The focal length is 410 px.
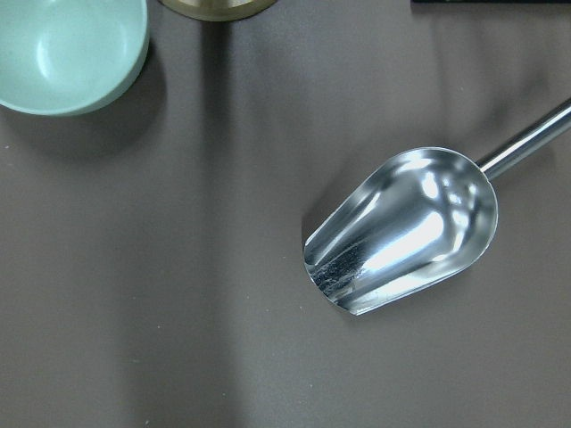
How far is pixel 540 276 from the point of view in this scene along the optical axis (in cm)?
34.1

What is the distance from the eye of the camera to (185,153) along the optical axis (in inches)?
13.24

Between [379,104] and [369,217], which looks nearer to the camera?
[369,217]

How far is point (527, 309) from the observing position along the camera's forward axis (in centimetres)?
33.9

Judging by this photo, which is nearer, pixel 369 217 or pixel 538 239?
pixel 369 217

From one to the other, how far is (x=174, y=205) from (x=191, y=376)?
0.14m

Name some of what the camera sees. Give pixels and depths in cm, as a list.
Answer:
- metal scoop (401, 232): 31.8 cm

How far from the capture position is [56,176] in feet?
1.09

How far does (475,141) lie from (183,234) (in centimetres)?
25.4

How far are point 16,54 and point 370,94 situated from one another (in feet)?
0.91

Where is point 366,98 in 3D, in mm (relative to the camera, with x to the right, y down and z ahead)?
(66, -95, 342)

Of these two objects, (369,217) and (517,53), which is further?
(517,53)

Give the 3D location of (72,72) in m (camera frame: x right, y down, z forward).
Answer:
(-0.170, -0.111, 0.328)

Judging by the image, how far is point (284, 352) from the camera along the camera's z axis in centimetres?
33.3

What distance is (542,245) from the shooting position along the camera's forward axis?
1.120 ft

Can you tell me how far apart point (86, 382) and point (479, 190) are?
0.34m

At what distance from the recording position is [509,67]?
346mm

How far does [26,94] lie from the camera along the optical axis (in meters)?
0.30
